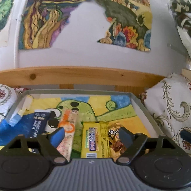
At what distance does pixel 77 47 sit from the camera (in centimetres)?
35.0

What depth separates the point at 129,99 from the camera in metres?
0.35

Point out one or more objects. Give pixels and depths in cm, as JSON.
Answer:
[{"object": "yellow bar", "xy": [92, 141], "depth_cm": 18.4}, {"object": "crinkled gold-foil snack", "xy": [114, 139], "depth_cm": 20.4}, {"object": "shallow grey tray", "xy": [142, 109], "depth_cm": 28.8}, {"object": "white floral-patterned cloth", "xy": [179, 111], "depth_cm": 23.2}, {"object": "orange-and-white packet", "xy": [67, 132], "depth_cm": 18.8}, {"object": "blue bag", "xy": [7, 132], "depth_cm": 16.4}]

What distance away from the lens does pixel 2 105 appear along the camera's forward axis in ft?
0.63

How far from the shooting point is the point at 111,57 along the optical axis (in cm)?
38.9

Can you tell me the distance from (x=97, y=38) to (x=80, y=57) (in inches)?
3.81

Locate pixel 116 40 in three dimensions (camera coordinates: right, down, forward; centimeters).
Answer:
(7.9, -20.7, 36.9)

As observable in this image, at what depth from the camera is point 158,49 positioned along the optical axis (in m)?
0.41

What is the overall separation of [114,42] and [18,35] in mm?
360

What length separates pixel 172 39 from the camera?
0.41 meters

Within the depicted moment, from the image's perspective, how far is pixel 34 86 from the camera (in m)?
0.30

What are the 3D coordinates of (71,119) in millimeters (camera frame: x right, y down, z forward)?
(-51, 49, 217)

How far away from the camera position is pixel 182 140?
7.55 inches

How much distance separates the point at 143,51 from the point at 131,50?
61 mm

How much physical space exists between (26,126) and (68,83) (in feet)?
0.57

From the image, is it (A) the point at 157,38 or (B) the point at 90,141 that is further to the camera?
(A) the point at 157,38

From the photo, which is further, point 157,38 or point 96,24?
point 157,38

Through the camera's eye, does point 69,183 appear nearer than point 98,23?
Yes
